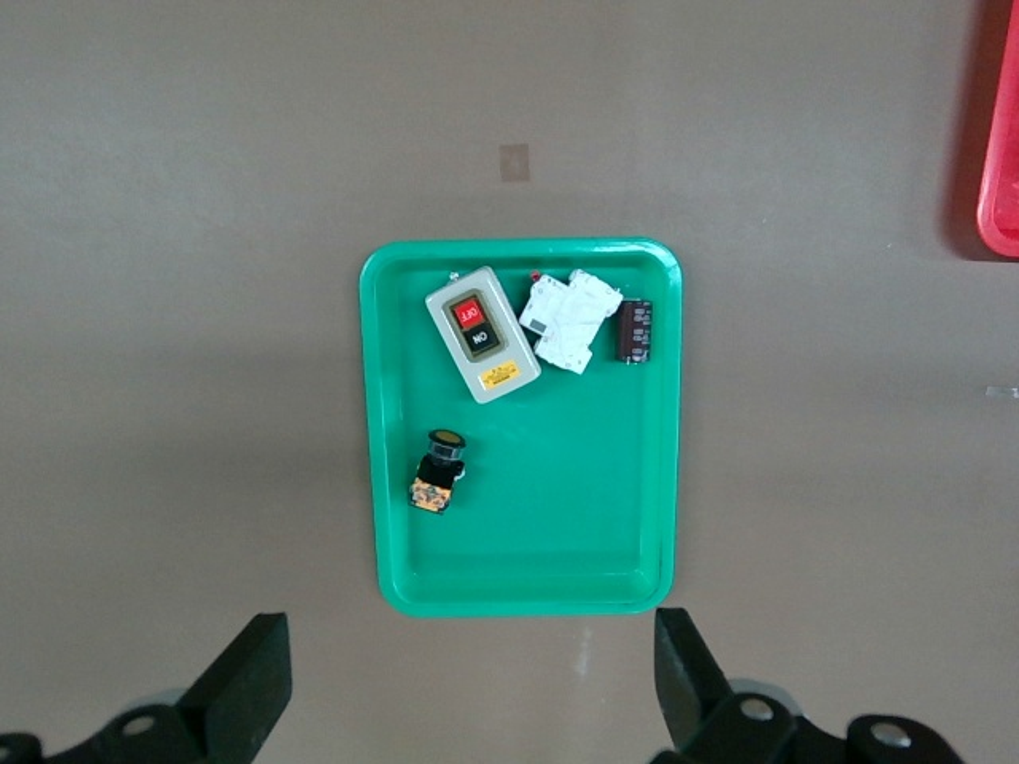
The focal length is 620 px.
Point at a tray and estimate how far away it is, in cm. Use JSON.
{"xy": [558, 526], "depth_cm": 57.0}
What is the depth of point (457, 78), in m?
0.496
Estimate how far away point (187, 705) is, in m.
0.114
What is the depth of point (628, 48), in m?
0.491
